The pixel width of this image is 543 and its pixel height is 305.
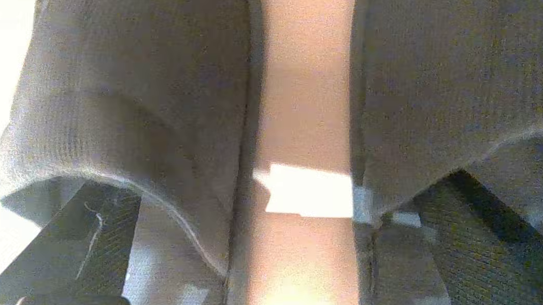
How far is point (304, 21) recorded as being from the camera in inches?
5.15

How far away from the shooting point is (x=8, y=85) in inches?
5.91

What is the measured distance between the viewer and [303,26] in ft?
0.43

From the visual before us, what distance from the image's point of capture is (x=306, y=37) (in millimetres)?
129
